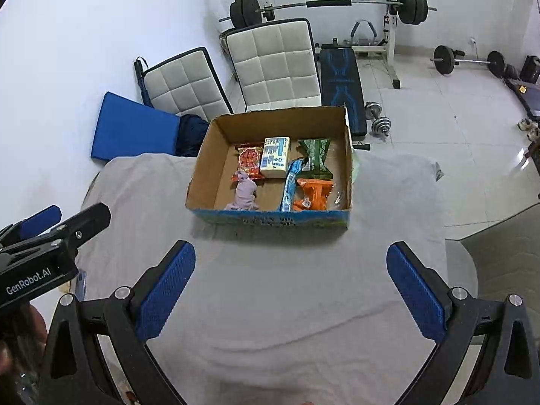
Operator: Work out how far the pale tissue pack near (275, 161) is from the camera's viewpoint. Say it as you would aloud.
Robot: Fifty-two centimetres
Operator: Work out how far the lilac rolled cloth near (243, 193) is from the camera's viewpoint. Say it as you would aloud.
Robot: Forty-nine centimetres
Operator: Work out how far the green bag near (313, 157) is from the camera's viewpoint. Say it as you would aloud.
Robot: Fifty centimetres
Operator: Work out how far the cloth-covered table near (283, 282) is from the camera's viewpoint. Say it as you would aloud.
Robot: Forty-three centimetres
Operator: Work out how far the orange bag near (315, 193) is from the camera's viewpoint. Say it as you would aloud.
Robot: Forty-six centimetres
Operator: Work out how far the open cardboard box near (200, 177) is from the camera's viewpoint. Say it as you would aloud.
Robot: Forty-nine centimetres
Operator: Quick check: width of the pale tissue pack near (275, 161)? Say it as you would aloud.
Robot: Six centimetres
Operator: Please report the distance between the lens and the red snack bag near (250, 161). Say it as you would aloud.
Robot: Fifty-five centimetres
